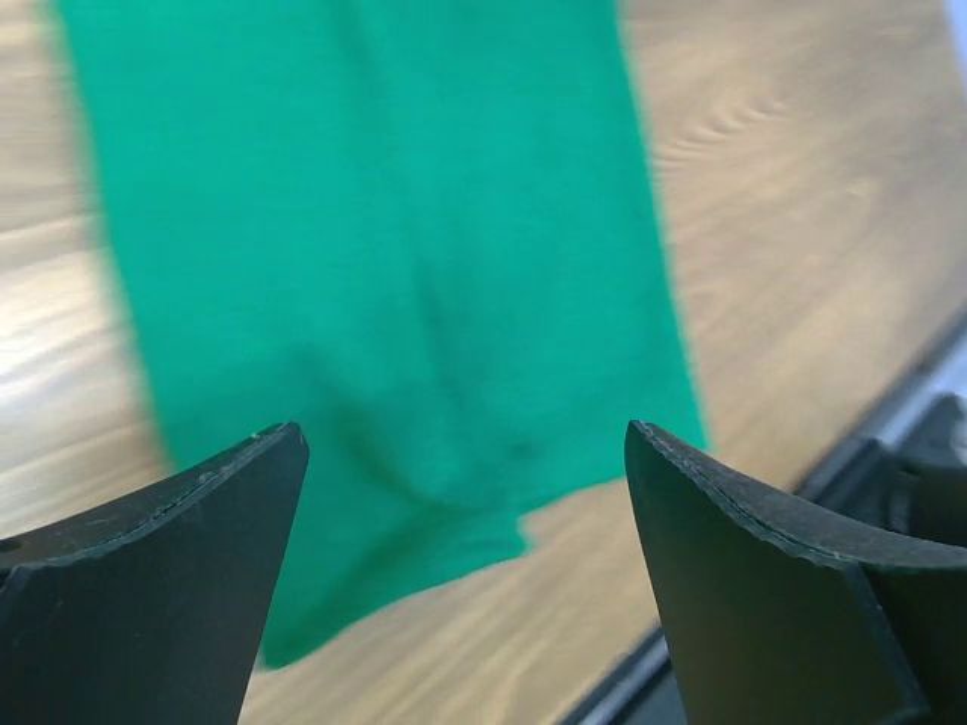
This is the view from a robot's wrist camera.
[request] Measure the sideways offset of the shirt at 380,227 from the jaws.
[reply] 1.2 inches to the left to line up with the shirt at 380,227.
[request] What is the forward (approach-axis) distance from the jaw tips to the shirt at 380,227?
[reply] Still 3.2 inches.
